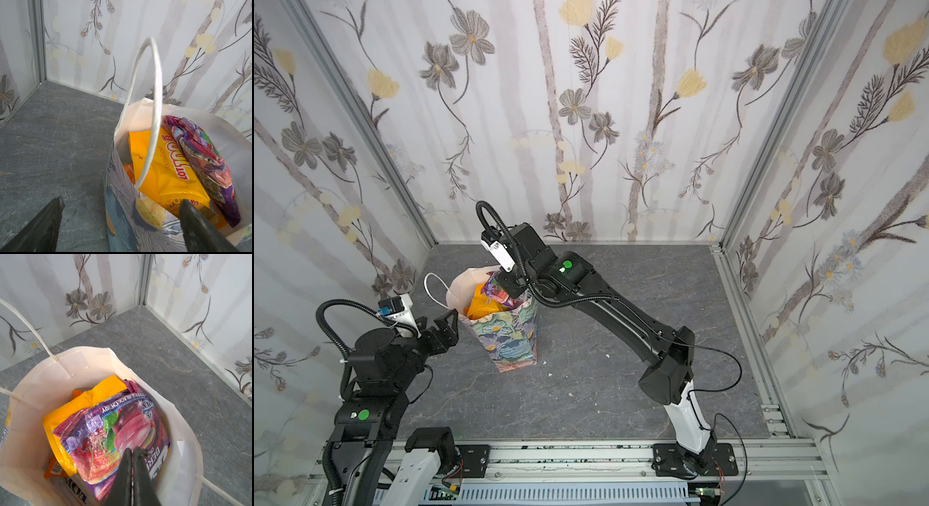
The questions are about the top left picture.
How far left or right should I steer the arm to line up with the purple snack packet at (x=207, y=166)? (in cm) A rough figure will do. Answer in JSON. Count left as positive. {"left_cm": -11}
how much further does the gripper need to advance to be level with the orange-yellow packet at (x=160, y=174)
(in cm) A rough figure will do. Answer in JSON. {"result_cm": 7}
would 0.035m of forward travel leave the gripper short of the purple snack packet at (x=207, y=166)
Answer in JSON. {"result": true}
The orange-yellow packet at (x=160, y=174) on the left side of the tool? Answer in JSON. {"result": false}
